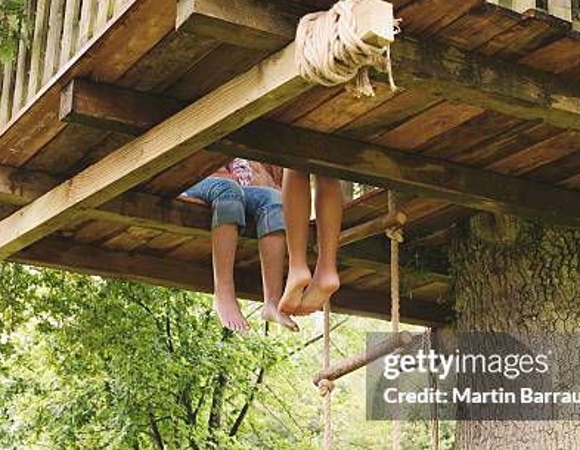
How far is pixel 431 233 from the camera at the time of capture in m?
4.39

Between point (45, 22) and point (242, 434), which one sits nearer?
point (45, 22)

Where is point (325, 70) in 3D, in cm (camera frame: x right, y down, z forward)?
(8, -33, 214)

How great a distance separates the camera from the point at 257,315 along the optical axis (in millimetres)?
13152

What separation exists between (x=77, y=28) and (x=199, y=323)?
7986 millimetres

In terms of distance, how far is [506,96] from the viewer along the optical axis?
8.46 feet

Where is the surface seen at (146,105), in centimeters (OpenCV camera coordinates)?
(-42, -35, 292)

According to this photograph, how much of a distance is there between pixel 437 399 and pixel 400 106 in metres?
2.23

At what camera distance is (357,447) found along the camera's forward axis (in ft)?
78.4

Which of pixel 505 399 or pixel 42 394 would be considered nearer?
pixel 505 399

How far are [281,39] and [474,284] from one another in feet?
6.66

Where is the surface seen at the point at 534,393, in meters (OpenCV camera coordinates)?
(0.93, 0.64, 3.78)

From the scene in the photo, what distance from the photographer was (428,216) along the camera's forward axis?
4.15 m

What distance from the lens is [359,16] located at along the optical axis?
81.2 inches

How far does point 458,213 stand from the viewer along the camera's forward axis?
4145mm

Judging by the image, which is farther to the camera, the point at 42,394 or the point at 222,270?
the point at 42,394

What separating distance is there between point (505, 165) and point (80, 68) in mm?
1480

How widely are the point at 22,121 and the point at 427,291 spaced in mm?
2497

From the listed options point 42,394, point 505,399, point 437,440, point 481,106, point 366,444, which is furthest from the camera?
point 366,444

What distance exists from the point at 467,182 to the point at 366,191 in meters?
0.82

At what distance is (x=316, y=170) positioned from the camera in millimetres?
3182

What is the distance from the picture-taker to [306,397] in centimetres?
1707

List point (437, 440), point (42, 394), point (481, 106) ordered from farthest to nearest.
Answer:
point (42, 394) → point (437, 440) → point (481, 106)
